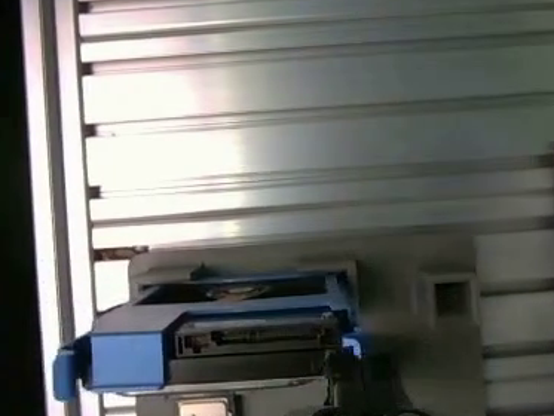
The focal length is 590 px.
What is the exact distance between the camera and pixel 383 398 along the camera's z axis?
0.140 metres

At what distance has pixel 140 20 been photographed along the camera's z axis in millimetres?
375

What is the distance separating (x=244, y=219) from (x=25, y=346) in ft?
3.337

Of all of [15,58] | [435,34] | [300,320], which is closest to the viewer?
[300,320]

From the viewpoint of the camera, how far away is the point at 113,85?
377 mm

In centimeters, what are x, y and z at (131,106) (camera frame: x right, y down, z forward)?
(-9.2, -6.5, 37.8)

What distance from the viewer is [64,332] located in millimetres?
387

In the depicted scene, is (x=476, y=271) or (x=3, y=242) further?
(x=3, y=242)

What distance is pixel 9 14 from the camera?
120.6 cm

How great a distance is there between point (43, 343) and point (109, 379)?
0.188 m

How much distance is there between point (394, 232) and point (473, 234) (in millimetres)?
50

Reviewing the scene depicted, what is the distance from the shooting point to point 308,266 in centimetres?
36.7

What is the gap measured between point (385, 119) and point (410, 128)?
17 mm

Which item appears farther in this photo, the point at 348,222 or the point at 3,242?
the point at 3,242

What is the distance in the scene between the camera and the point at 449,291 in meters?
0.350

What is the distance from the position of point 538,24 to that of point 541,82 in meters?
0.038

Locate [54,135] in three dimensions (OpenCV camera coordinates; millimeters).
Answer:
(-142, -46, 383)

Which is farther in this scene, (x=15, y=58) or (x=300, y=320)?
(x=15, y=58)

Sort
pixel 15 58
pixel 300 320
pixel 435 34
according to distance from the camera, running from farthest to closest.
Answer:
1. pixel 15 58
2. pixel 435 34
3. pixel 300 320

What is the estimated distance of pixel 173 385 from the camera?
22.7cm

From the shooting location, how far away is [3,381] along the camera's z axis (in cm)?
123.7

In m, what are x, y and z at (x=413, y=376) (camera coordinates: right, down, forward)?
(0.086, 0.105, 0.368)

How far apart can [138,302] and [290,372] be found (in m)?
0.098
